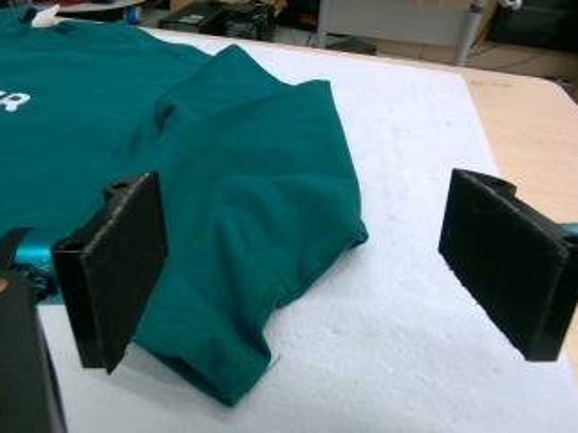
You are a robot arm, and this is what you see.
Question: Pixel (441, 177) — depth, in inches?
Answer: 9.1 inches

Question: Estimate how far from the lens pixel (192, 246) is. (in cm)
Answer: 17.1 centimetres

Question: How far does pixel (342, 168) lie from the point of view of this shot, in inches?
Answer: 8.2 inches

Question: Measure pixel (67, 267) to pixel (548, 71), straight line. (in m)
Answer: 2.132 metres

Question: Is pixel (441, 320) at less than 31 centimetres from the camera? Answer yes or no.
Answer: yes

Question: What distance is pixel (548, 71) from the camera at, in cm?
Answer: 173.6 centimetres

